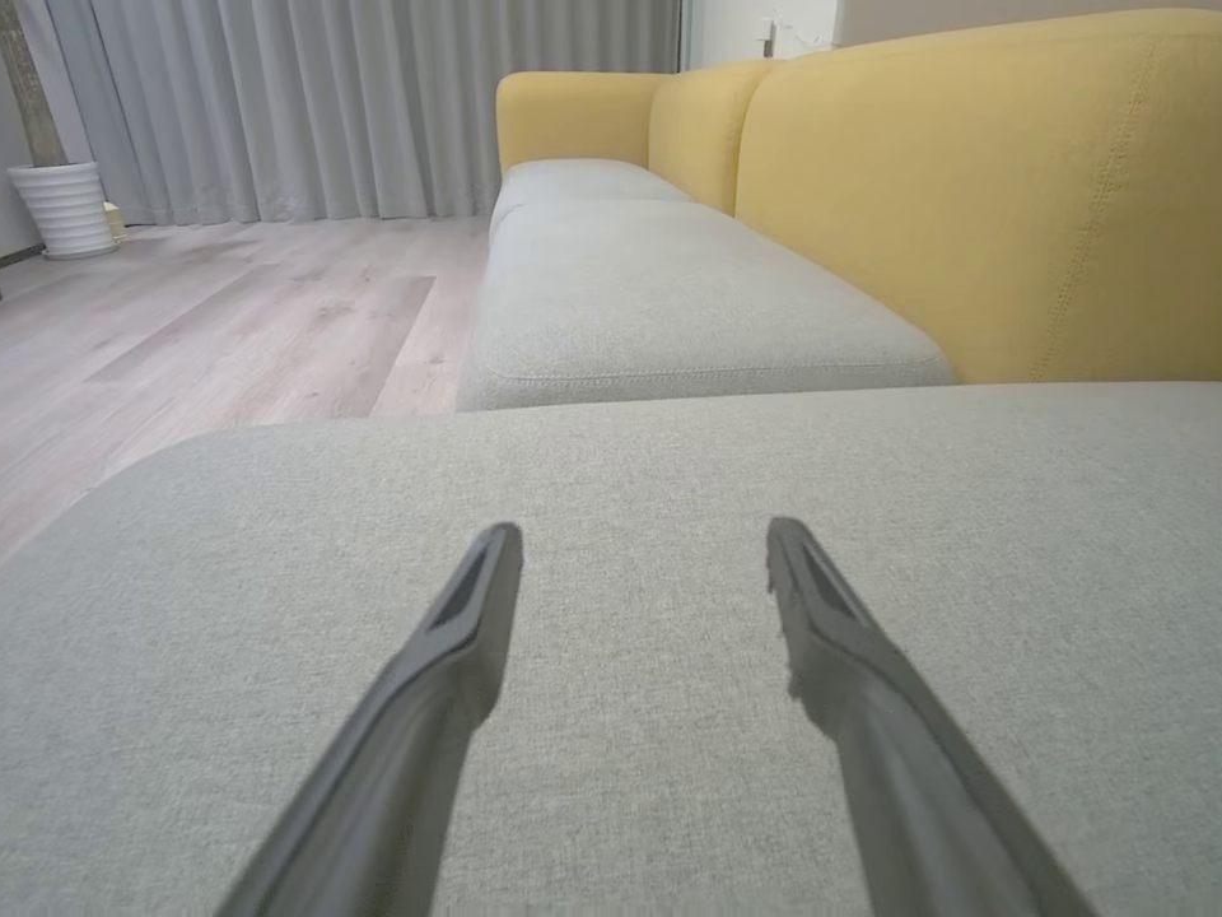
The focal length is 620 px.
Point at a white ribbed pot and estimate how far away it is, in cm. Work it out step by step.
Position in the image: (60, 189)
Opposite edges: (32, 217), (103, 197)
Size in the image = √((103 − 32)² + (217 − 197)²) = 74 px
Real size ≈ 28.4 cm
Depth = focal length × real size ÷ size in the image = 620 × 28.4 ÷ 74 = 237.9 cm
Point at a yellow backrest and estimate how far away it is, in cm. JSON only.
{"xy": [1050, 176], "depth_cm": 61.6}
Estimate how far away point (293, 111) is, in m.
3.117
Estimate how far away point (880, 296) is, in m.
0.921
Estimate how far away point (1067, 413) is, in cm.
45.7
